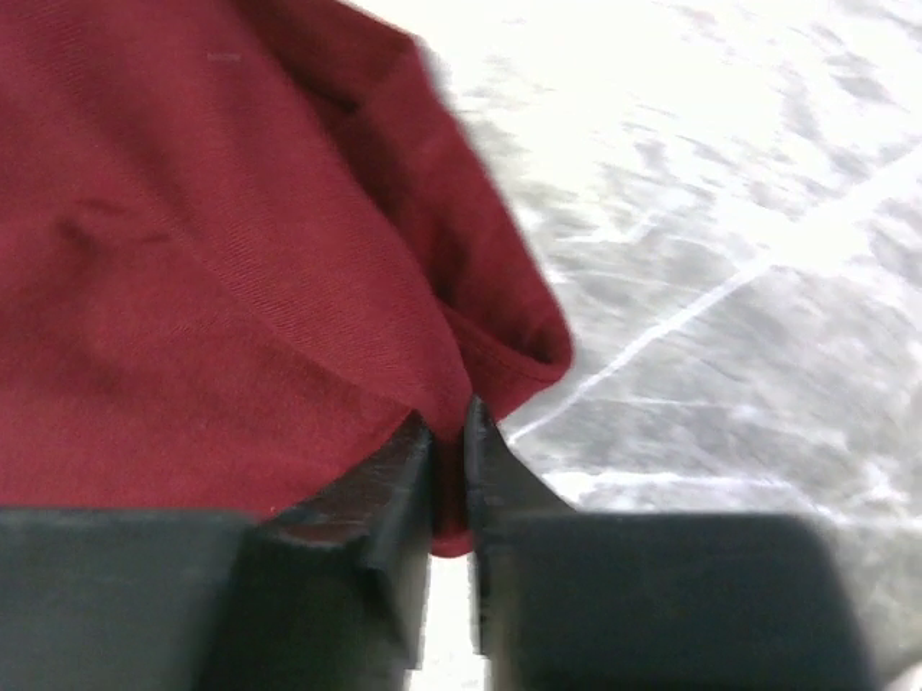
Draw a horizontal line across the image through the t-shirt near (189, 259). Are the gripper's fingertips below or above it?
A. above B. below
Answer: B
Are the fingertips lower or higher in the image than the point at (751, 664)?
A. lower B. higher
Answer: B
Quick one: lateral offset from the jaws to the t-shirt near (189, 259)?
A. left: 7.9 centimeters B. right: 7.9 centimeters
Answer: A
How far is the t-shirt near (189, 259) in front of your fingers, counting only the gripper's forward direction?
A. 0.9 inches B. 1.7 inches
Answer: B
